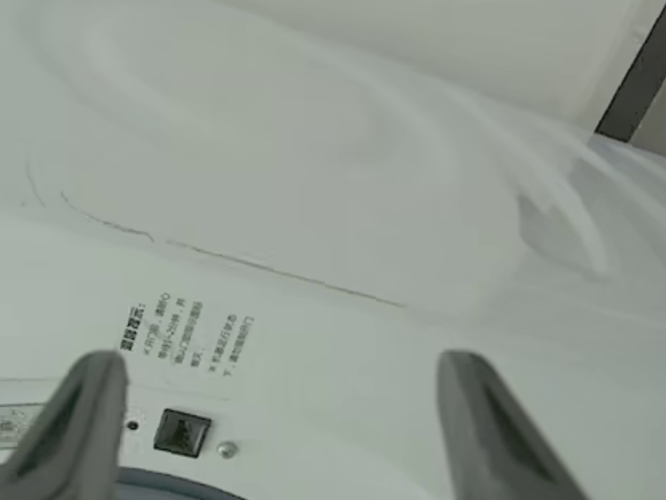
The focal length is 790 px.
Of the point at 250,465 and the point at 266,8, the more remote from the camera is the point at 266,8.
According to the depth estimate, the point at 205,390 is 31.8cm from the camera.
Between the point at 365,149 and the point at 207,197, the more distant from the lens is the point at 365,149.
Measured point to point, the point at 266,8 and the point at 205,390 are 61.4cm apart.
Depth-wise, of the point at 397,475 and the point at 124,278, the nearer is the point at 124,278.
